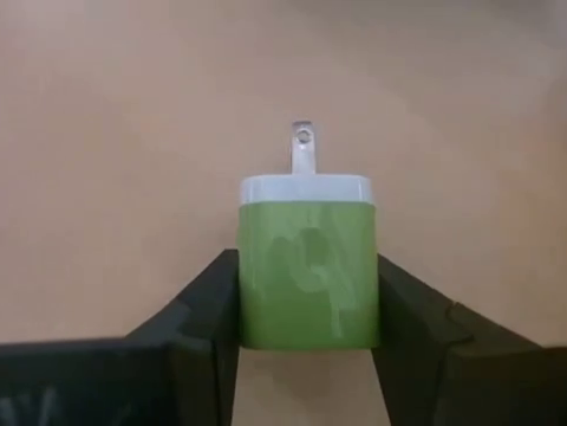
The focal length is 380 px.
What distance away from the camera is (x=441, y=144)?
125 millimetres

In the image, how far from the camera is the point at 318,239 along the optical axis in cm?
8.5

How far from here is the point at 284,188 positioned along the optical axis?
0.087 m

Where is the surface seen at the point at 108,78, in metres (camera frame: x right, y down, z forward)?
(-0.059, -0.045, 0.126)

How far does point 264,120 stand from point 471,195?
0.070 metres

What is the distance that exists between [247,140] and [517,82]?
3.62 inches

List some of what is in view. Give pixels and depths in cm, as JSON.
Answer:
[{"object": "green plug adapter", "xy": [307, 260], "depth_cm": 8.4}]

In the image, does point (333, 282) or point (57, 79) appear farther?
point (57, 79)

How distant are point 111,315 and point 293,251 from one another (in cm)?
6.5

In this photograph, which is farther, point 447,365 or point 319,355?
point 319,355

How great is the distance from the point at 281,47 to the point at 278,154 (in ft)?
0.123

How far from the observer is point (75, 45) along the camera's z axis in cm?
12.8

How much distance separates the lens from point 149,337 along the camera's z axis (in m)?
0.060

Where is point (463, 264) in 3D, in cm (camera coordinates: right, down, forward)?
(5.5, 1.6, 11.9)

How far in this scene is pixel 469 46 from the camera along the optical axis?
13.2 centimetres

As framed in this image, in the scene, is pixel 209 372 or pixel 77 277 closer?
pixel 209 372

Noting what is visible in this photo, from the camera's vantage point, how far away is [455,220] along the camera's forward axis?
12.1cm

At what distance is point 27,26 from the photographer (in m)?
0.129
